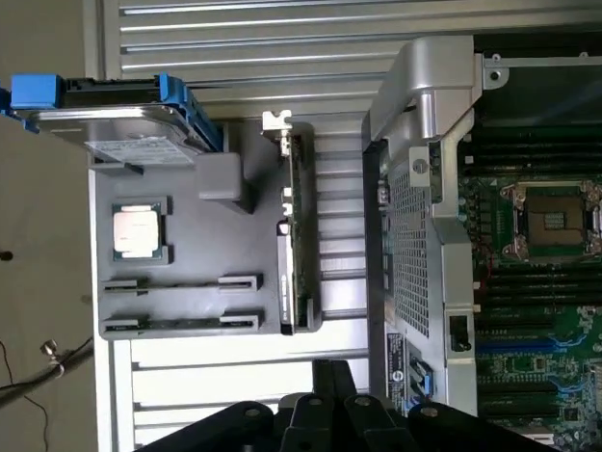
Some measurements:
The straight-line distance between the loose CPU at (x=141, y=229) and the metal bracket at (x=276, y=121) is 18.9 cm.
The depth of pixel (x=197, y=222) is 37.1 cm.
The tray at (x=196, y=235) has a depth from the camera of 37.1 cm.
